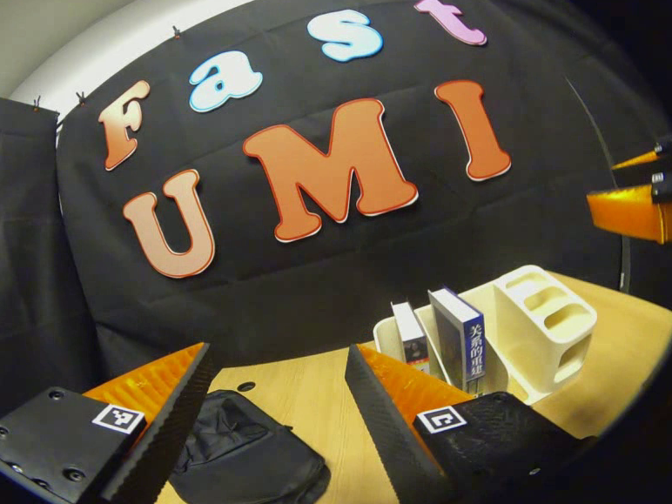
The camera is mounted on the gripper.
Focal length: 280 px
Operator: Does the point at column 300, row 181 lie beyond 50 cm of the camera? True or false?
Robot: true
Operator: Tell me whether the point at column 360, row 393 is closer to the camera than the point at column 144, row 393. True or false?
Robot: false
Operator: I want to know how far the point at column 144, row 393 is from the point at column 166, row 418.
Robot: approx. 1.9 cm
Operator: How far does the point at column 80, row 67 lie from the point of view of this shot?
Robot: approx. 58.7 cm
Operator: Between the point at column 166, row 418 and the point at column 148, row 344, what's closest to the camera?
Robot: the point at column 166, row 418
